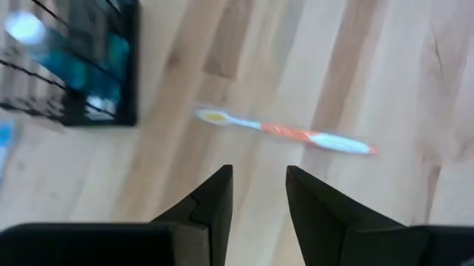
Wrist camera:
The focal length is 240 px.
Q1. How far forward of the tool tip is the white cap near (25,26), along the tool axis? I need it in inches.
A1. Roughly 3.9 in ahead of the tips.

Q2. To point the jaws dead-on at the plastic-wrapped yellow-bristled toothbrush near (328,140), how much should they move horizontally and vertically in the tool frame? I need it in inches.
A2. Shift 3.3 in right and 1.5 in down.

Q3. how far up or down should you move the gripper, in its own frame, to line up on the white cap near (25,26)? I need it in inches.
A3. It's 2.7 in up.

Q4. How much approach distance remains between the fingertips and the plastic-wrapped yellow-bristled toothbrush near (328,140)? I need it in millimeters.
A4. Looks like 133 mm.

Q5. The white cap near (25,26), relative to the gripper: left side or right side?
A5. Left, no doubt.

